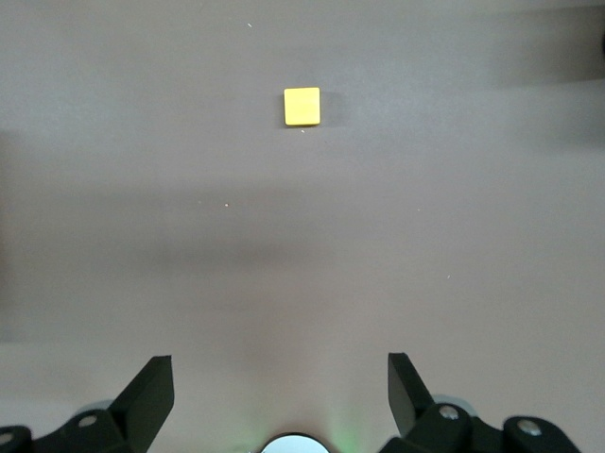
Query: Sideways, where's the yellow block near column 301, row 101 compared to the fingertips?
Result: 9 millimetres right
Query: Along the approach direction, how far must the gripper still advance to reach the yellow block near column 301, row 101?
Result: 382 millimetres
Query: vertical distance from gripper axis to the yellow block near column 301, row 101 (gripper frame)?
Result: 197 millimetres up
